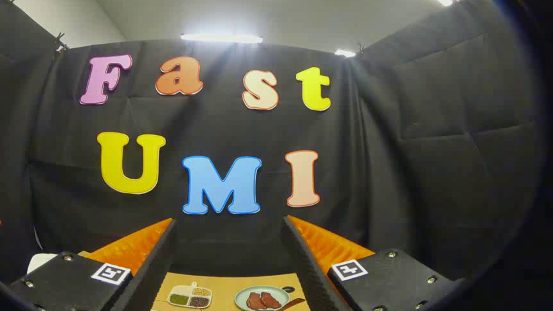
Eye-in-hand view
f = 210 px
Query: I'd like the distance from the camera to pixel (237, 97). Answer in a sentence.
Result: It's 36.4 inches away.
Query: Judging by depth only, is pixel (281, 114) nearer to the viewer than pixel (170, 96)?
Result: no
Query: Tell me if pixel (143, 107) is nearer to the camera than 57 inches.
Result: yes
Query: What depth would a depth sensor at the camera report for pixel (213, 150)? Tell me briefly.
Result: Depth: 34.3 inches.
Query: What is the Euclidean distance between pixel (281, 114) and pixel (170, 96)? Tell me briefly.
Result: About 21.4 inches apart.
